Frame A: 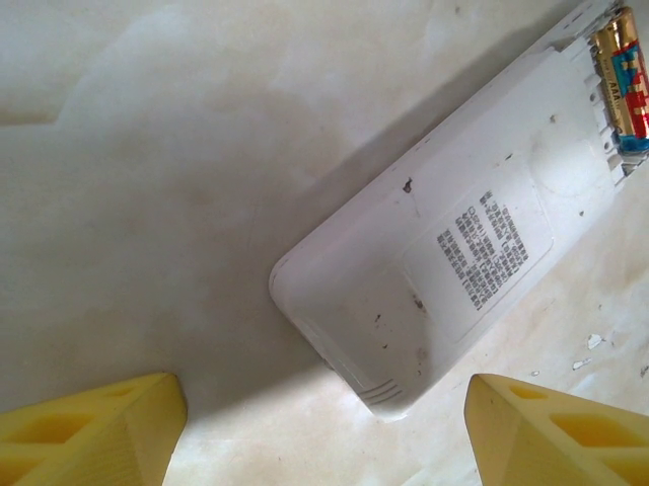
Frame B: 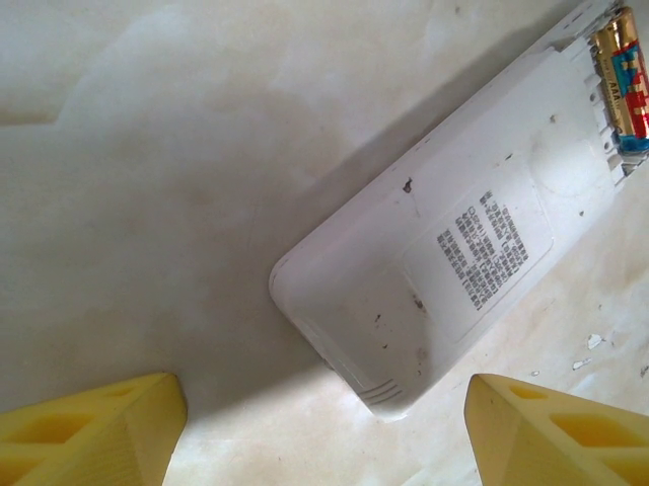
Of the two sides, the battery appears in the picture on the right.
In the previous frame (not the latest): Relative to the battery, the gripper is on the left.
